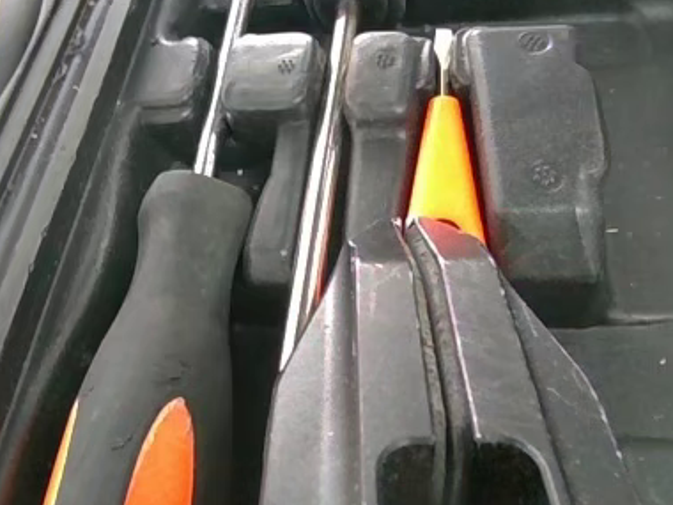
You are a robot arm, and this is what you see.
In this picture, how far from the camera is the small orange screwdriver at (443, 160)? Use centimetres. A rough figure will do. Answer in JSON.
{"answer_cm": 11}

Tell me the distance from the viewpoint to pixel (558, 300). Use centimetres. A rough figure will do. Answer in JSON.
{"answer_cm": 11}

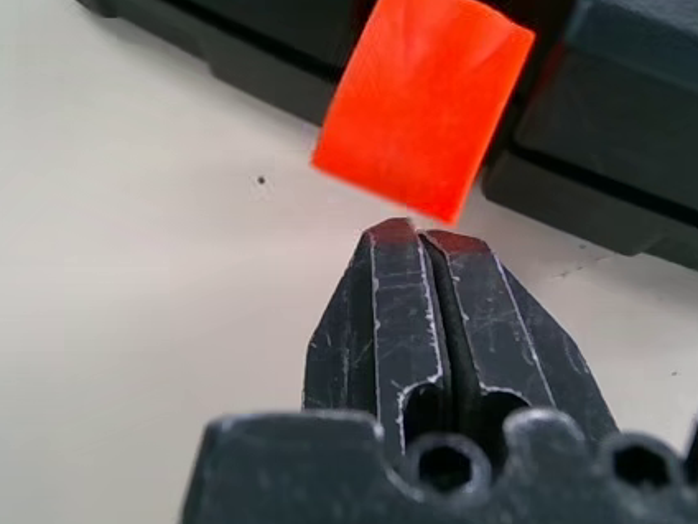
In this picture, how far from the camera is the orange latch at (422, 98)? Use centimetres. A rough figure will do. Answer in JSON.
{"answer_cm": 10}

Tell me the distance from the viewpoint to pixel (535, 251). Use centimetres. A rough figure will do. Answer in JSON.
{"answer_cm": 15}

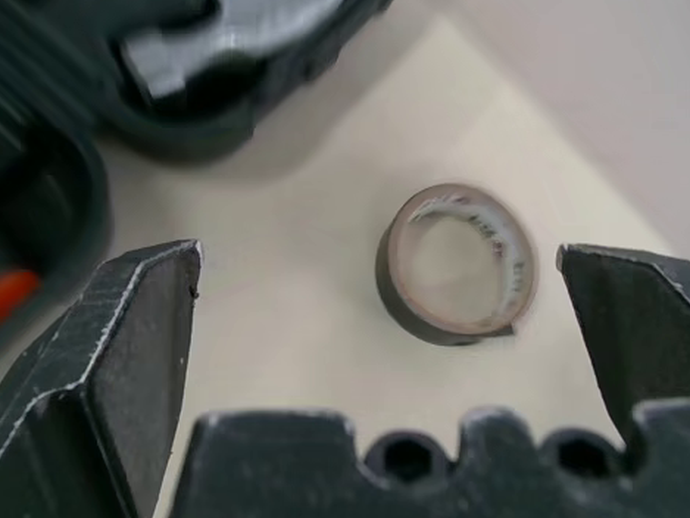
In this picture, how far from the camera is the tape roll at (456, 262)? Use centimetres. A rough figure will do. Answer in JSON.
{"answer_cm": 19}

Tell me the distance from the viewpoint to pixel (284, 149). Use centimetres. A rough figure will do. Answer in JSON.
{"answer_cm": 19}

